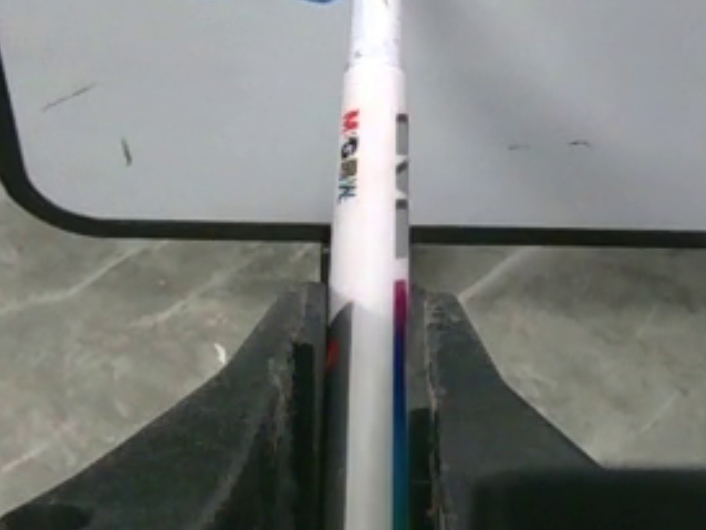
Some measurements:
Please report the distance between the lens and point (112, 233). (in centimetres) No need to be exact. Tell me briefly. The depth of point (112, 233) is 25 centimetres.
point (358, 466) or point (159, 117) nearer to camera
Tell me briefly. Of point (358, 466) and point (159, 117), the camera is closer to point (358, 466).
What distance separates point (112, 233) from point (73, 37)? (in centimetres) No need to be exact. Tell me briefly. The real-world distance between point (112, 233) and point (73, 37) is approximately 6 centimetres.
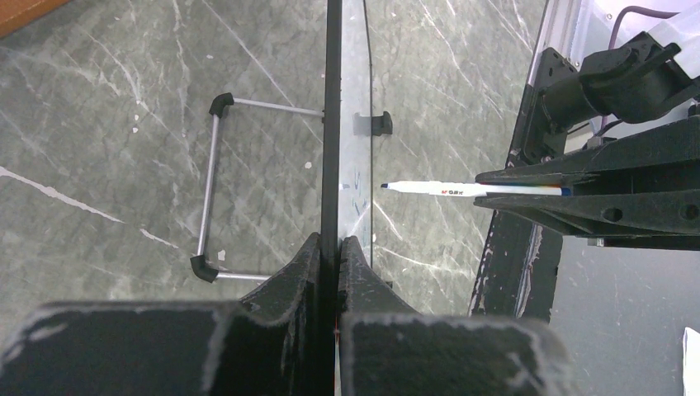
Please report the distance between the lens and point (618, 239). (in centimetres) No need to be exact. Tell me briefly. The depth of point (618, 239) is 24 centimetres.
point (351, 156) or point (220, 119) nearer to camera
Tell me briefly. Of point (351, 156) and point (220, 119), the camera is closer to point (351, 156).
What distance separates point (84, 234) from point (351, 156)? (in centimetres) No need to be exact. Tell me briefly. The real-world distance between point (84, 234) and point (351, 156) is approximately 22 centimetres.
